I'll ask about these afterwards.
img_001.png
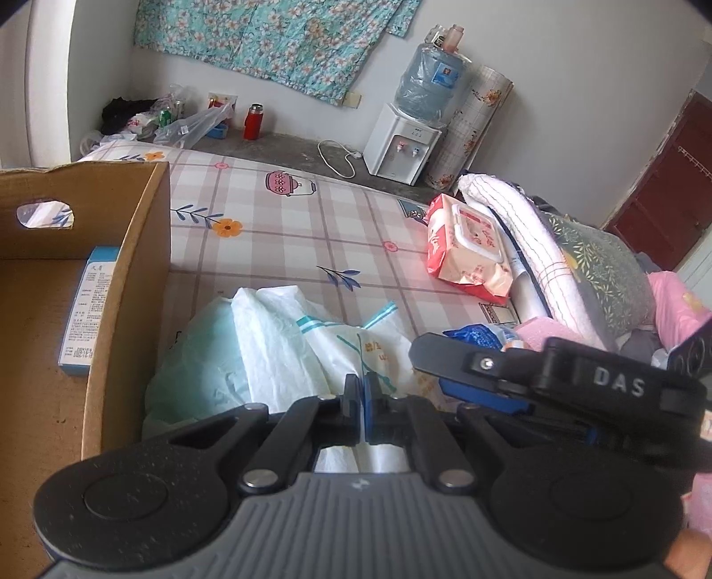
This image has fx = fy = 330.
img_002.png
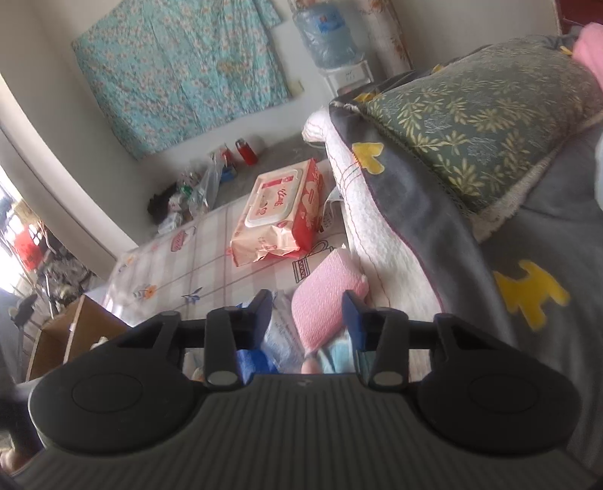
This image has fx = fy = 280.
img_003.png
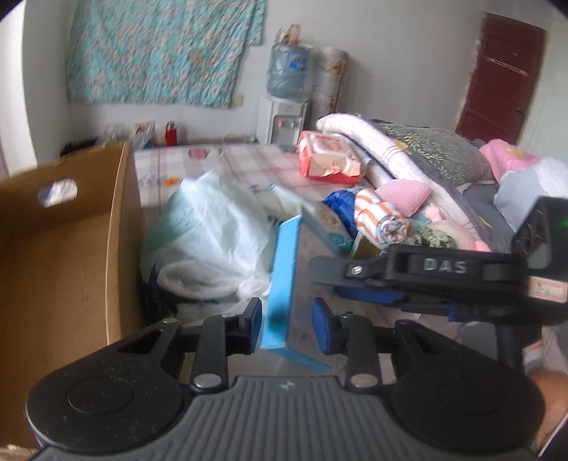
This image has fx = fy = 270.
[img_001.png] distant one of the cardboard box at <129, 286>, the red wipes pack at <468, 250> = The red wipes pack
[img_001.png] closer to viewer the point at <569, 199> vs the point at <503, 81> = The point at <503, 81>
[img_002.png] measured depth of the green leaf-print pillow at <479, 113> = 11in
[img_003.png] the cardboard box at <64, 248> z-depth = 12in
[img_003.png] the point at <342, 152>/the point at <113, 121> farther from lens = The point at <113, 121>
